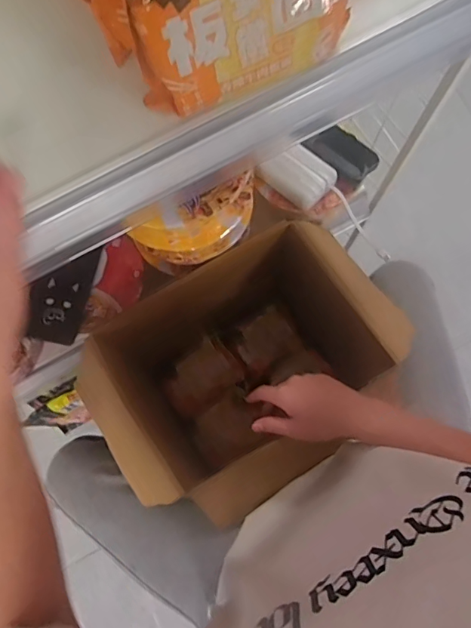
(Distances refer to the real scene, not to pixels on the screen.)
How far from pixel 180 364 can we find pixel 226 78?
58.4cm

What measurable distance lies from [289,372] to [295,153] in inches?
15.29

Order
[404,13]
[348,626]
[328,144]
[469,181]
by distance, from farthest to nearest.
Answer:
[469,181] > [328,144] > [404,13] > [348,626]

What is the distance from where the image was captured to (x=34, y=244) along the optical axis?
36.6 cm

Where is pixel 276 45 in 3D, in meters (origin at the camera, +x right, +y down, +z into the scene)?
(0.029, -0.187, 0.318)

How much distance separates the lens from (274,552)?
1.493ft

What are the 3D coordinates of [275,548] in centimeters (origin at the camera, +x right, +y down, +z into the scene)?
(4.1, 24.0, 46.7)

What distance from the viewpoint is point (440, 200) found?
1.278 m

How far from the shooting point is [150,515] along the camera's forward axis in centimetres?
58.4

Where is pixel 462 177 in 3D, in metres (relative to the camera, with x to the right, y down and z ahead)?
(0.634, -0.383, 1.275)

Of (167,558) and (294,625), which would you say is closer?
(294,625)

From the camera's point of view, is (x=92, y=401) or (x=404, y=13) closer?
(x=404, y=13)

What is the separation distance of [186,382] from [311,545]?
0.460 m

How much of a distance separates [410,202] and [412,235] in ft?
0.294

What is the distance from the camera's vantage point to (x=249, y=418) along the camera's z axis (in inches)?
31.50

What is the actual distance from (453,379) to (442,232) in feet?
2.500

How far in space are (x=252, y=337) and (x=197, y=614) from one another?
441 mm

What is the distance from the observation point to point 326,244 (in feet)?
2.000

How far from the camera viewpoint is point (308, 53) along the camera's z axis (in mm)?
333

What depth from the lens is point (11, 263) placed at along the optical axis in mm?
267

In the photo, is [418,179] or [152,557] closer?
[152,557]

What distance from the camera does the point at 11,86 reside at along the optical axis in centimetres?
36.3

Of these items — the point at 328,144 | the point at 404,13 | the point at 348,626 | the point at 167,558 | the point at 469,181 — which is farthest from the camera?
the point at 469,181
